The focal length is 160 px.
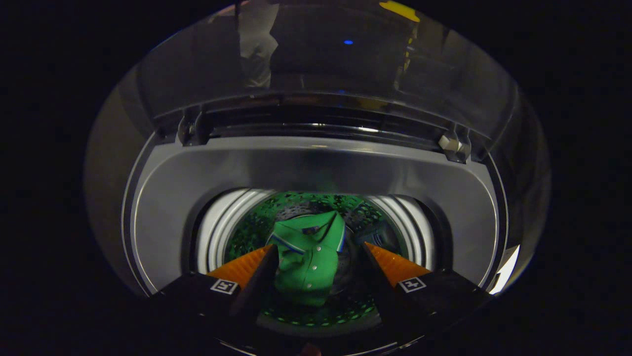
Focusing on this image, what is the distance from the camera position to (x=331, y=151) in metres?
0.100

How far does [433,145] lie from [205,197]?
9.16 inches

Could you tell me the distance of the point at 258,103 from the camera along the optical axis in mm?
96

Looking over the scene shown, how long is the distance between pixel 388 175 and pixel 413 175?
23 mm

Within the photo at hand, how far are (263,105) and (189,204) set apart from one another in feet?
0.431

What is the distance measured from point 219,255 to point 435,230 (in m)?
0.262

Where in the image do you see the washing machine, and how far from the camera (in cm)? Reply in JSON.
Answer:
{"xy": [316, 168], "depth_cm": 11.6}

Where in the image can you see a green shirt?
(308, 257)

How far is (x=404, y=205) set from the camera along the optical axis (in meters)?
0.170

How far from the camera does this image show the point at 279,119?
0.361ft

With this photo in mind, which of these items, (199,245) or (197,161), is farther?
(199,245)

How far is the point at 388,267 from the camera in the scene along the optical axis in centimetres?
9.8

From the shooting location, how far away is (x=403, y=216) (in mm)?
171

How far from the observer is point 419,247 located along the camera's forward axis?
15.5cm

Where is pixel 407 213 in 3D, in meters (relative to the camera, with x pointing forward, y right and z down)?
(0.171, 0.105, 0.039)

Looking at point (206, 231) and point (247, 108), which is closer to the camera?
point (247, 108)

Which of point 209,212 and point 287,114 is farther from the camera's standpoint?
point 209,212

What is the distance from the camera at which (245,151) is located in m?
0.100

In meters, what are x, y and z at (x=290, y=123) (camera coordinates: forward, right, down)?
(0.113, -0.022, -0.053)

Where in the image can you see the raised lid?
(345,65)
